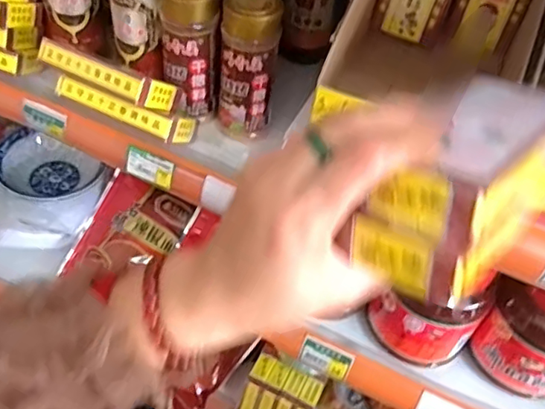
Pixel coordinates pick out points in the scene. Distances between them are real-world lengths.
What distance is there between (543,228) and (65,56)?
1.337 feet

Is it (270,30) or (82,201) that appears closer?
(270,30)

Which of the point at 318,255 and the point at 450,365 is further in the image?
the point at 450,365

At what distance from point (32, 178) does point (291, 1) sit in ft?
1.951

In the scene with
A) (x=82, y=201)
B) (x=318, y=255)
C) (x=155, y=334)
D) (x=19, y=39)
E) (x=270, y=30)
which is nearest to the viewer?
(x=318, y=255)

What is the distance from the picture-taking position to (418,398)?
56.5 centimetres

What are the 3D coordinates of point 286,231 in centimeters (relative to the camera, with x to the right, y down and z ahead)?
(0.5, 1.1, 22.5)

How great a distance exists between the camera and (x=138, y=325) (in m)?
0.268

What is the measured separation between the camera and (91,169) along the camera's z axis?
98.8cm

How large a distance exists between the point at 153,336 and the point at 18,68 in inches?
15.25

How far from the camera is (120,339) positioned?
0.878ft

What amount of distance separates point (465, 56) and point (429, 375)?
0.313 meters

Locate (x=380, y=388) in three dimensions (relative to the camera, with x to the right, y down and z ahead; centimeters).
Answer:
(10.8, 18.5, 57.6)

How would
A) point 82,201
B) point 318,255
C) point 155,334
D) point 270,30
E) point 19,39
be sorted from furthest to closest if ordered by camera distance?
point 82,201 > point 19,39 > point 270,30 > point 155,334 > point 318,255

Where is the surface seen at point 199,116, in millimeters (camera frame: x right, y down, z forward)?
(-70, -85, 536)

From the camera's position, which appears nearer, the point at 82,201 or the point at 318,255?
the point at 318,255

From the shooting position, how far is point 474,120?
0.258m

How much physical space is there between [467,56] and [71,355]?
0.443 m

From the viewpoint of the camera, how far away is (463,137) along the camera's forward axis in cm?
24.7

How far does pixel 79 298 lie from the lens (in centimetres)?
28.5

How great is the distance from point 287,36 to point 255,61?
15.8cm

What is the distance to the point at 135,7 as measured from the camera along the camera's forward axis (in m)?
0.483

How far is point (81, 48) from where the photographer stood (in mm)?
566
